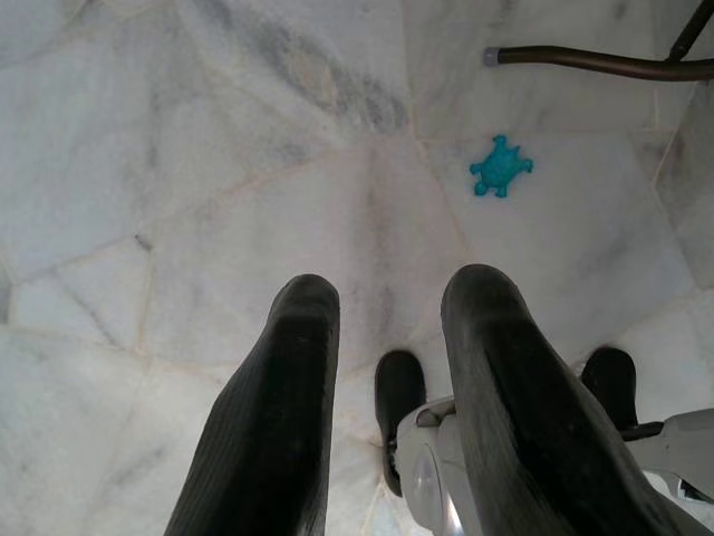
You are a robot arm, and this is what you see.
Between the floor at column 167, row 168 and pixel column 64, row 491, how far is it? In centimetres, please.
roughly 48.7 cm

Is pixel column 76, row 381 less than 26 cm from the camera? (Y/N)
N

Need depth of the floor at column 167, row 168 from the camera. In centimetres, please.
Approximately 66.5 cm.

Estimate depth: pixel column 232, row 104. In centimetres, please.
I'd say 66.9 cm.

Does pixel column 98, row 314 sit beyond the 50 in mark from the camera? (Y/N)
N

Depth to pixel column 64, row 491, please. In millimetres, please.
It's roughly 642 mm from the lens.

